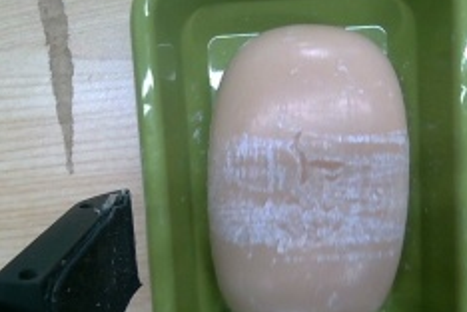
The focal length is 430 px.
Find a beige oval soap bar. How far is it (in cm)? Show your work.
Pixel: (310, 133)
Edge pixels: (208, 183), (408, 183)
Apparent span = 408 - 208 = 200 px
Physical span ≈ 5.6 cm
Distance = focal length × physical span / apparent span = 430 × 5.6 / 200 = 12.0 cm
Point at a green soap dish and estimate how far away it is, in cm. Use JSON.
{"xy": [204, 9], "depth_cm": 13.5}
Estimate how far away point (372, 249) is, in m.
0.121
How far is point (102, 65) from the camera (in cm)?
15.4
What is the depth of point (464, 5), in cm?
11.2
